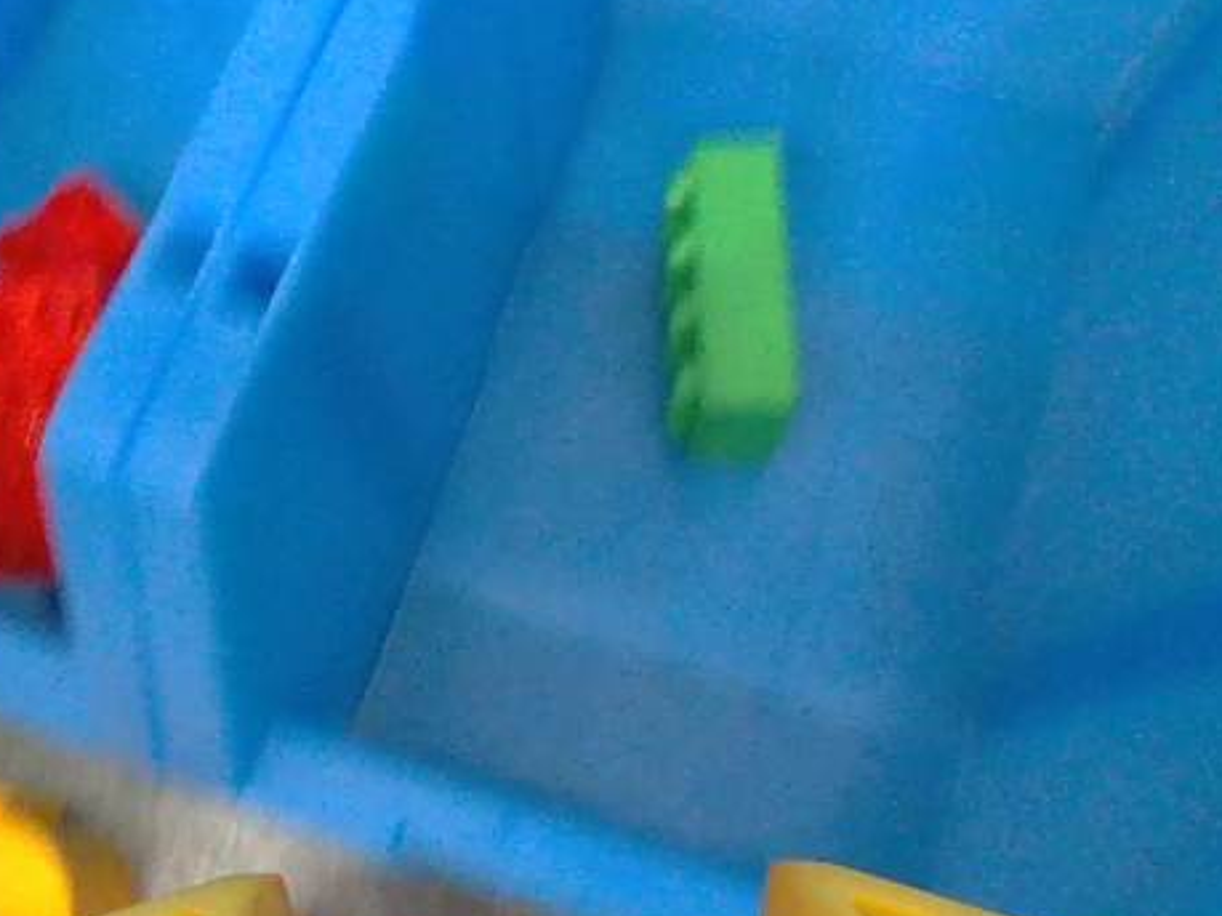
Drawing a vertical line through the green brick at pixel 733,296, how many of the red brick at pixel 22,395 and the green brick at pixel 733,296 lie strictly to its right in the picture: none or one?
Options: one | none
none
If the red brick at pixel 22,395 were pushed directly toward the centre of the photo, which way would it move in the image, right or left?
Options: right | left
right
